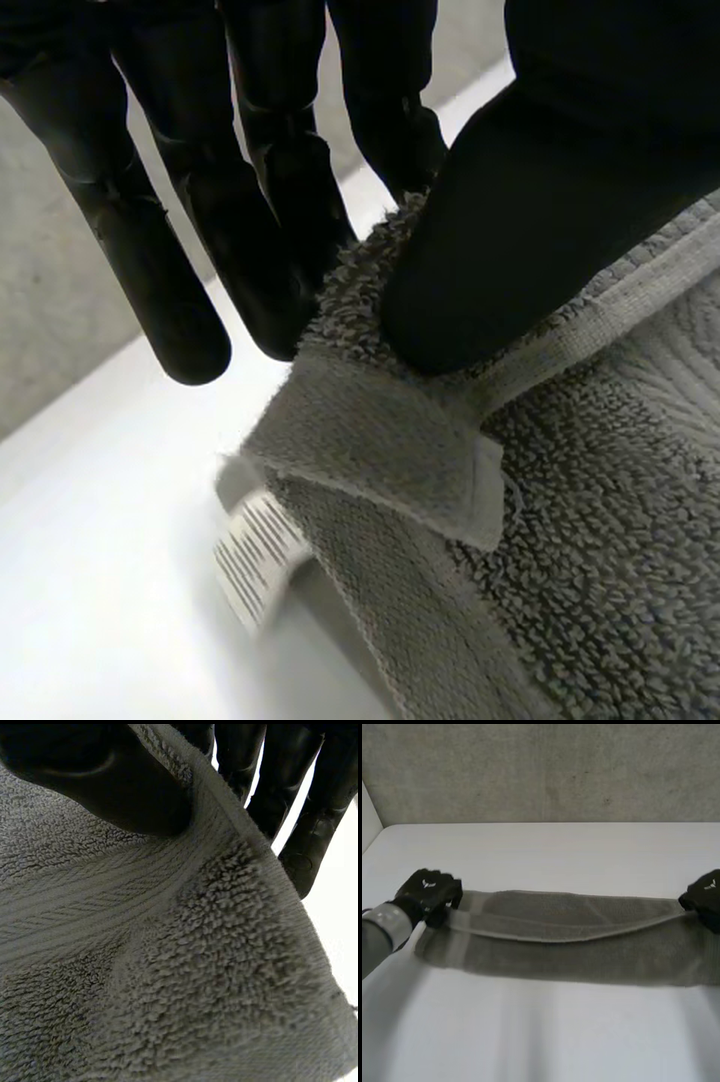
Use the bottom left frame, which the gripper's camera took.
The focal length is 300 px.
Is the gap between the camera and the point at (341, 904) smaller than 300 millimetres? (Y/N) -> N.
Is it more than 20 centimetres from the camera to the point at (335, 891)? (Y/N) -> Y.
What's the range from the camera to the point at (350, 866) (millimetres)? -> 454 millimetres.
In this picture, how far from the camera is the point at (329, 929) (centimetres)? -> 37.0 centimetres.
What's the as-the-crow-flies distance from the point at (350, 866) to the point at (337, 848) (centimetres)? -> 3.7 centimetres.
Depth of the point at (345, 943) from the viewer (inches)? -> 14.9 inches.
